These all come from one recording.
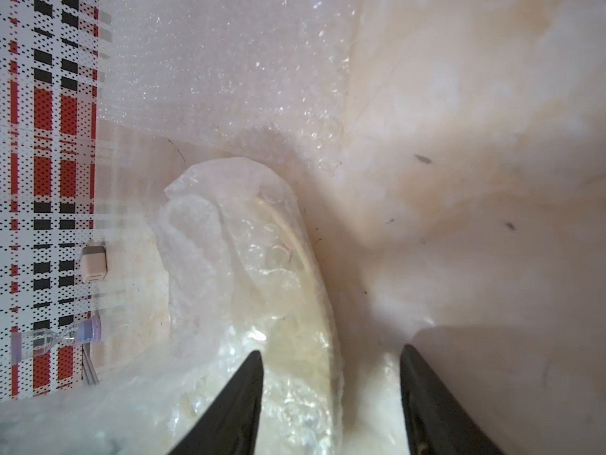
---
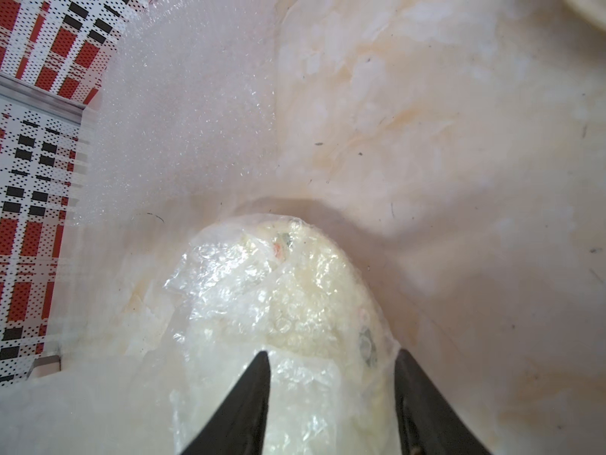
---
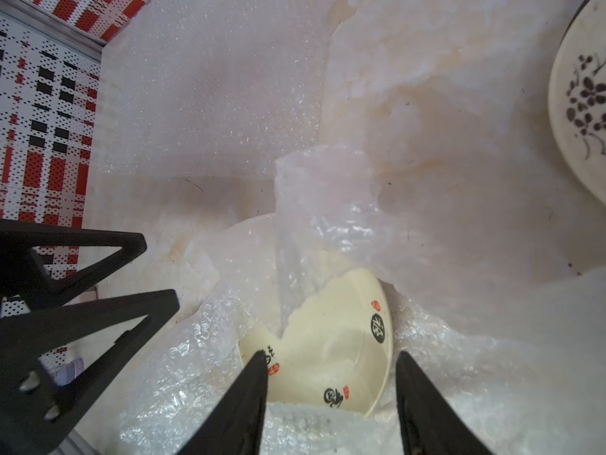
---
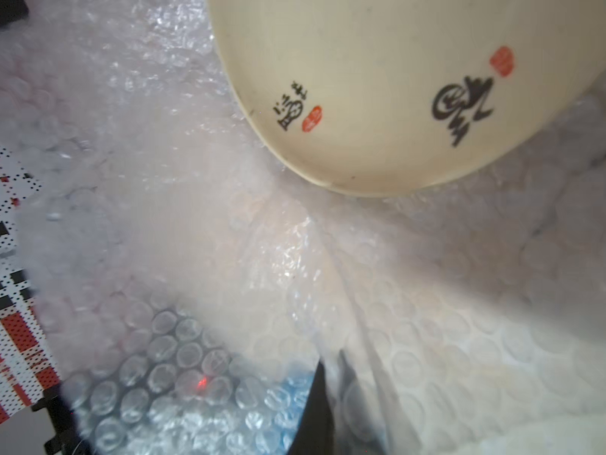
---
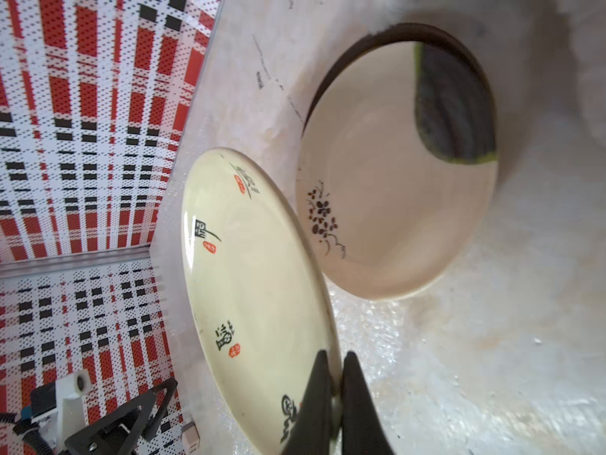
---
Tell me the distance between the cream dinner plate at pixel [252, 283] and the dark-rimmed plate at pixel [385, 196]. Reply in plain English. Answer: That's roughly 107 millimeters.
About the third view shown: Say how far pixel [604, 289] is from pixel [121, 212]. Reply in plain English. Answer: I get 566 millimeters.
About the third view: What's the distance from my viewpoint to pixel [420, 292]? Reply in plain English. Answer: Approximately 173 millimeters.
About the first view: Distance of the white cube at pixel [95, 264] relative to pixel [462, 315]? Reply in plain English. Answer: Looks like 519 millimeters.
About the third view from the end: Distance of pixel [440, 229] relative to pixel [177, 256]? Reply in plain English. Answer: About 308 millimeters.
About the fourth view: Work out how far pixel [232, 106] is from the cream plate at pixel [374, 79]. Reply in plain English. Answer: approx 79 millimeters
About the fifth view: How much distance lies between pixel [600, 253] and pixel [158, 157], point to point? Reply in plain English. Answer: The distance is about 727 millimeters.
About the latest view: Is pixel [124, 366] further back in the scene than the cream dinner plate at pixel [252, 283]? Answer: Yes
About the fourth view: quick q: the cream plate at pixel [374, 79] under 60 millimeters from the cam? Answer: No
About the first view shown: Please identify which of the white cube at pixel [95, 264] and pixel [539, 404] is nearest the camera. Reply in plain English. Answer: The closer one is pixel [539, 404].
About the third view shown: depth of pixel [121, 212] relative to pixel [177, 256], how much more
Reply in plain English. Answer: Roughly 109 millimeters.
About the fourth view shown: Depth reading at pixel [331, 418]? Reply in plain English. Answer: Roughly 68 millimeters.
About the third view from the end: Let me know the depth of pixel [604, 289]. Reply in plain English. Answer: I'd say 121 millimeters.
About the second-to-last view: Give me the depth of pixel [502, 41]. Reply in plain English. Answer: Looks like 73 millimeters.
